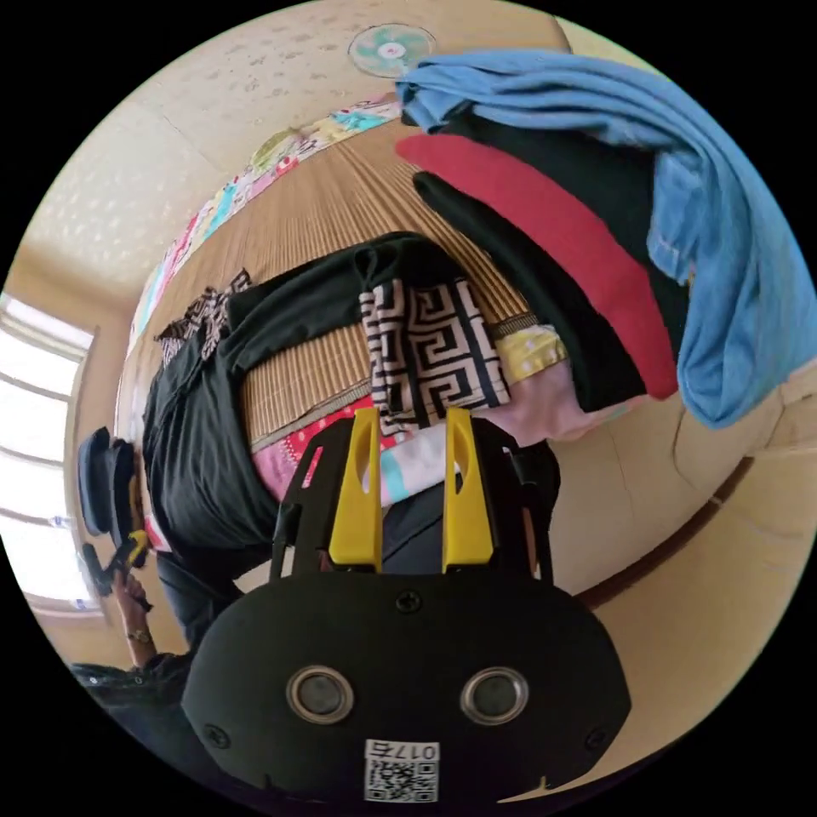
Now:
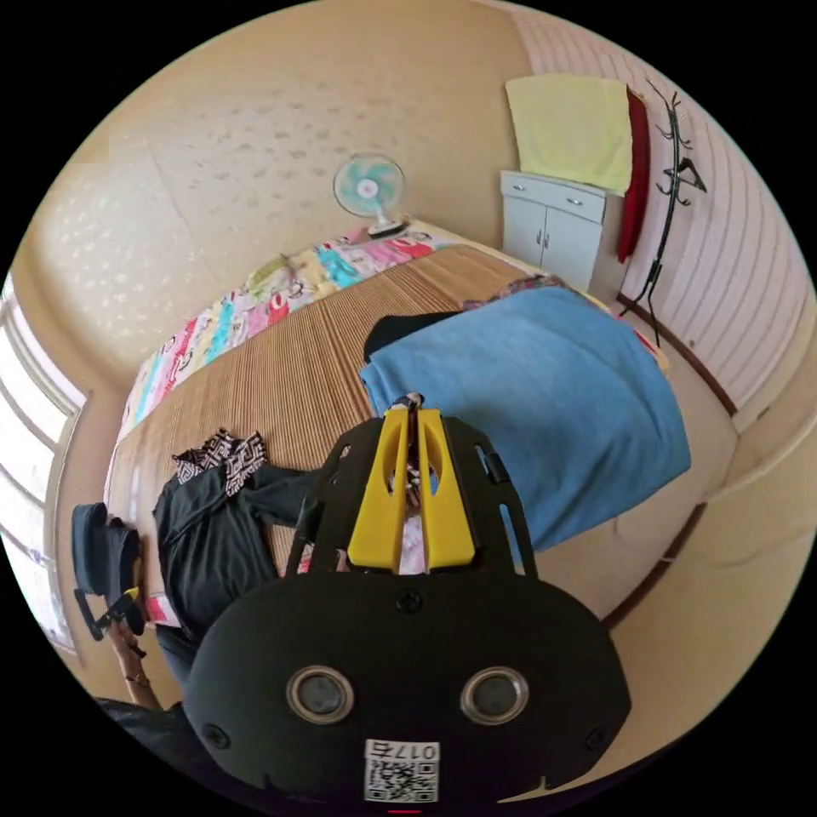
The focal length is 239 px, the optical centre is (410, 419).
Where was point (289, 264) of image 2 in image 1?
[300, 132]
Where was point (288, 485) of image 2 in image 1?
[274, 323]
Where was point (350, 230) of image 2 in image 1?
[372, 94]
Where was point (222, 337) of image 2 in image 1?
[222, 214]
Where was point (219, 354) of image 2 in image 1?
[218, 227]
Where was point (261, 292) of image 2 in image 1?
[267, 161]
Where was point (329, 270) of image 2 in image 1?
[348, 124]
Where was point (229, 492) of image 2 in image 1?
[204, 354]
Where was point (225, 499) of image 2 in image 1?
[200, 365]
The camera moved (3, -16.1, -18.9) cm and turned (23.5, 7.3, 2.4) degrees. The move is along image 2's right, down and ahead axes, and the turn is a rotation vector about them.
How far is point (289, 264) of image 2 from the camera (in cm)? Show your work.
Match in image 1: (300, 132)
Lens distortion: too large to triangulate
Depth: about 130.7 cm
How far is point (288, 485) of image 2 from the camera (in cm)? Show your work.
Match in image 1: (274, 323)
Lens distortion: too large to triangulate
Depth: about 51.5 cm
